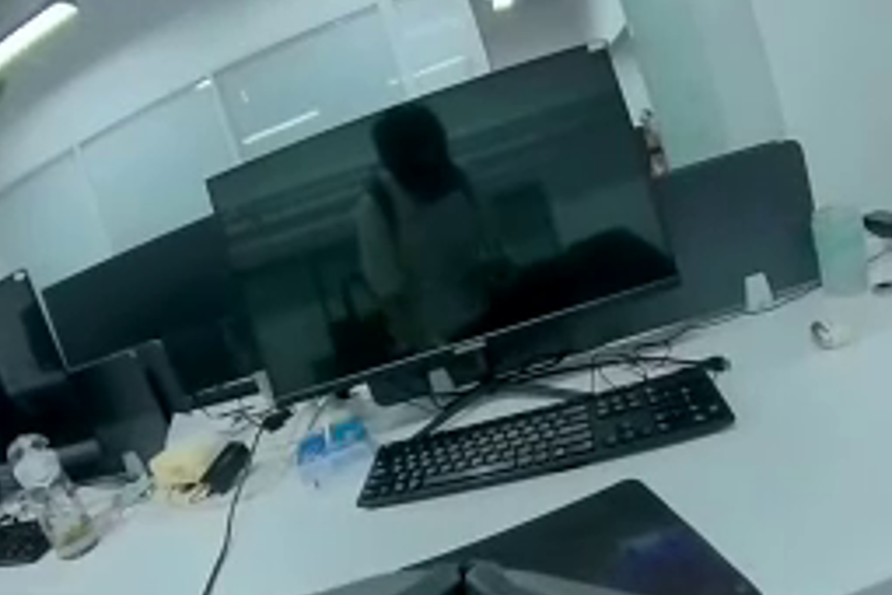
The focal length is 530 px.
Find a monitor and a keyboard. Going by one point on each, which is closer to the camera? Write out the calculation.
Monitor: at (442, 225), depth ≈ 71.1 cm
Keyboard: at (547, 435), depth ≈ 59.8 cm
Depths: 59.8 < 71.1
Answer: keyboard
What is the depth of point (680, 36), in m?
2.293
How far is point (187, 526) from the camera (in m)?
0.679
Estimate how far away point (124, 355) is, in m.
0.901
